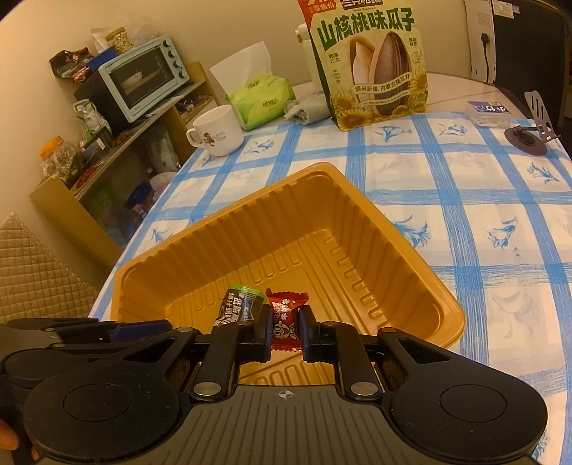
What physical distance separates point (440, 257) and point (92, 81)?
1210 millimetres

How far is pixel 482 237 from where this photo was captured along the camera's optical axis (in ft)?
0.740

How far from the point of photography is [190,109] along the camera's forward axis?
1074 millimetres

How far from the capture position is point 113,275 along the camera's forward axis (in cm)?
37.7

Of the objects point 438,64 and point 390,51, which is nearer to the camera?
point 390,51

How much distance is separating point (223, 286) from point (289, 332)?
17.2cm

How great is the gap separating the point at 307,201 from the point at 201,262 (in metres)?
0.132

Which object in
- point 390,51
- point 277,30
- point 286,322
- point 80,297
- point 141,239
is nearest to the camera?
point 286,322

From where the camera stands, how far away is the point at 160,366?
62mm

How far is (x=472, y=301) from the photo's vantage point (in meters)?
0.193

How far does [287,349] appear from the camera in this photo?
131mm

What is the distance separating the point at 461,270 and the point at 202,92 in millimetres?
1345

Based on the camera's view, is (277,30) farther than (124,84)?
Yes

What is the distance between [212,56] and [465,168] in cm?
122.0

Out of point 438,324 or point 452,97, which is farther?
point 452,97

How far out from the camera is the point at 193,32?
2.917 ft

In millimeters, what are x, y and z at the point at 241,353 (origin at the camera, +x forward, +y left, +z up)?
(86, 15, -36)

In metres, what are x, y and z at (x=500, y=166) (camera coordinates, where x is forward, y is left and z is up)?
(0.273, -0.303, 0.114)

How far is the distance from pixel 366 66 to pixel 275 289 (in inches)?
14.25

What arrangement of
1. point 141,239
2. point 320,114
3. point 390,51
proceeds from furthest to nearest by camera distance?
point 320,114, point 141,239, point 390,51

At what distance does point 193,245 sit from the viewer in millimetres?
273

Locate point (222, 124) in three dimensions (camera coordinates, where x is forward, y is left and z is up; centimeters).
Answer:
(44.7, 11.7, 22.6)

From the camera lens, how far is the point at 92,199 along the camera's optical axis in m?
0.954
